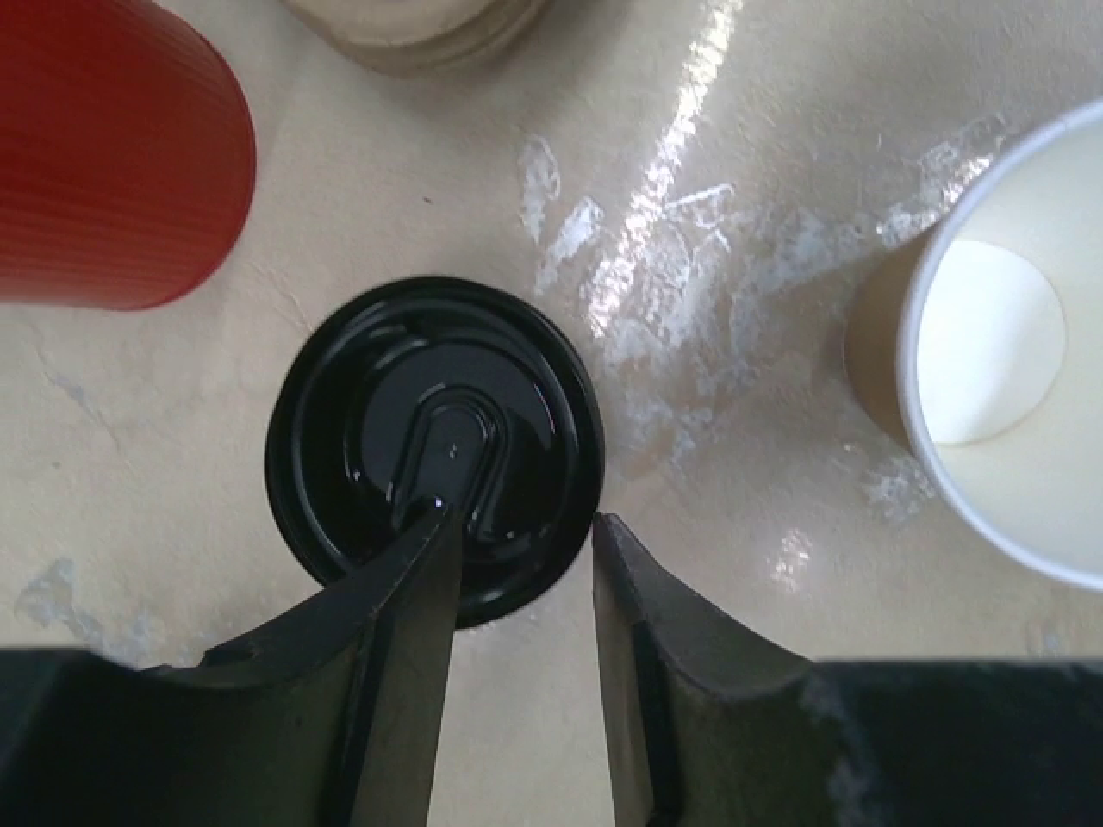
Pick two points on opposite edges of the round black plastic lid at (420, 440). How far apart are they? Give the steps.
Actual size ~ 9.0 cm
Endpoints: (281, 396), (598, 496)
Size in pixels = sqrt((598 - 281)**2 + (496 - 396)**2) = 332 px
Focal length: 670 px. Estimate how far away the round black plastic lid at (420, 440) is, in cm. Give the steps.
Distance = focal length * actual size / size in pixels = 670 * 9.0 / 332 = 18.2 cm
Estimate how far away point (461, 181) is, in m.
0.220
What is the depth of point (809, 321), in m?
0.210
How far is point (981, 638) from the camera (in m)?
0.213
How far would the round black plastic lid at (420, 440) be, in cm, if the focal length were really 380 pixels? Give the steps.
Distance = focal length * actual size / size in pixels = 380 * 9.0 / 332 = 10.3 cm
